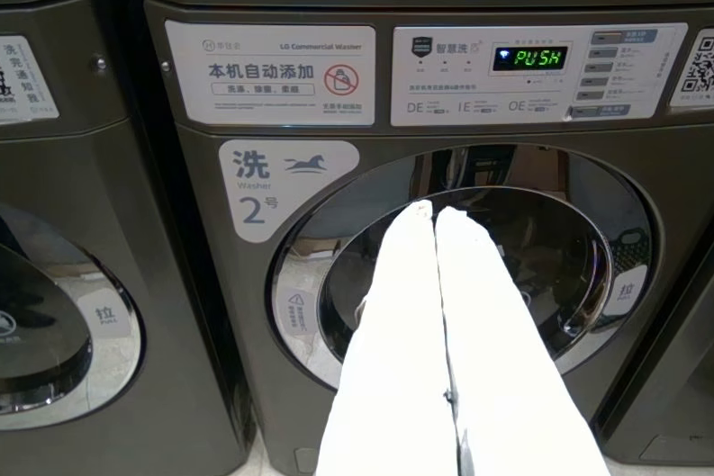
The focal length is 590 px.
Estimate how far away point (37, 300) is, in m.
0.785
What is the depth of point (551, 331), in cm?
91.6
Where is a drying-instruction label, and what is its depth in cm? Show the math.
Pixel: (276, 76)
Edges: (176, 72), (375, 77)
Apparent size = sqrt((375 - 176)**2 + (77 - 72)**2) = 199 px
True size ~ 18.9 cm
Depth = focal length * true size / apparent size = 590 * 18.9 / 199 = 56.0 cm
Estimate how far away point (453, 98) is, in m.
0.585
